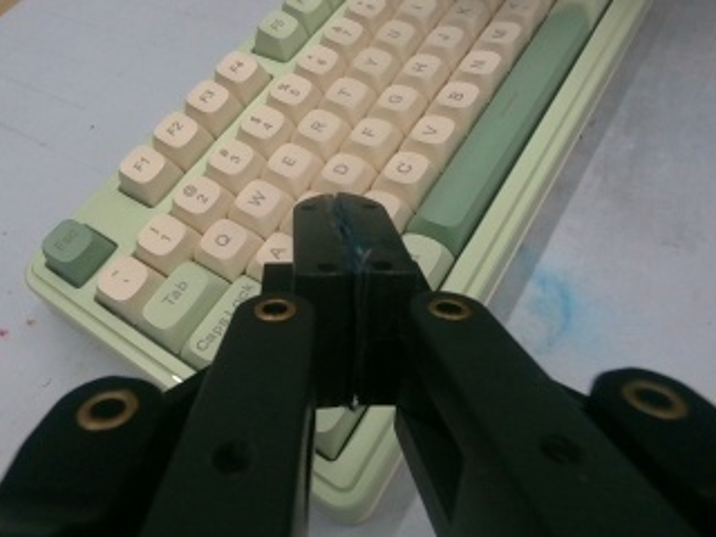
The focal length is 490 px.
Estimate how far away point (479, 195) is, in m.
0.153
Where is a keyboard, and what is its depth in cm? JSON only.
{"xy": [412, 104], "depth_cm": 17.6}
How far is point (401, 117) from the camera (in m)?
0.174
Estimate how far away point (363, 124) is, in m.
0.175
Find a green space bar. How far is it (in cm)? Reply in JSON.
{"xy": [446, 220], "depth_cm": 14.8}
